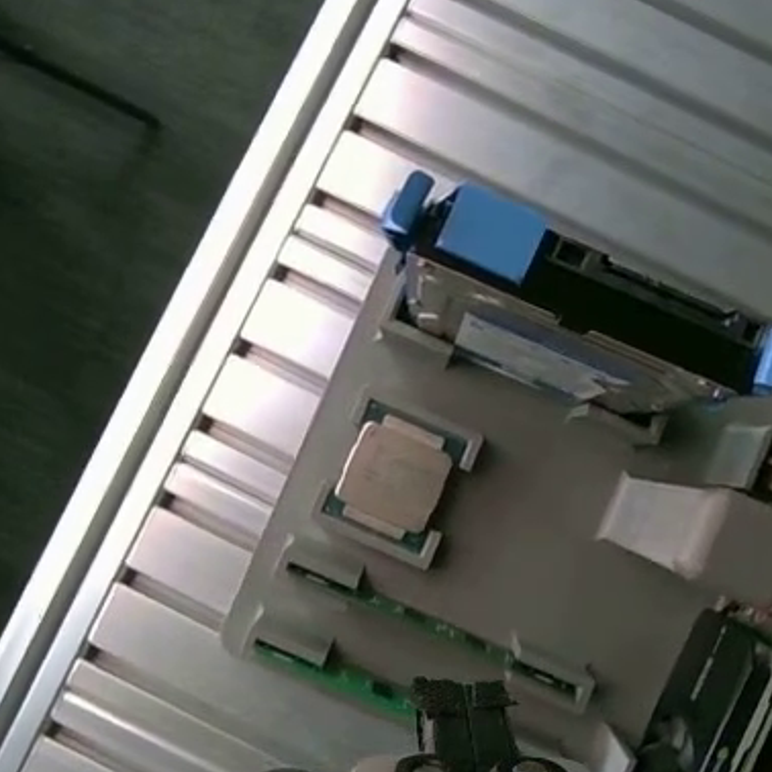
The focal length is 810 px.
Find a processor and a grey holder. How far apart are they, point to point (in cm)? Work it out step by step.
Processor: at (393, 478), depth ≈ 35.5 cm
Grey holder: at (556, 566), depth ≈ 36.7 cm
Difference in the image plane ≈ 8.5 cm
Depth difference = 36.7 - 35.5 = 1.2 cm
Straight-line distance = √(difference in the image plane² + depth difference²) = √(8.5² + 1.2²) = 8.6 cm
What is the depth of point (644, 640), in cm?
36.4
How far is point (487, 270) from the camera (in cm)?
22.2
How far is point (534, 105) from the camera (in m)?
0.39
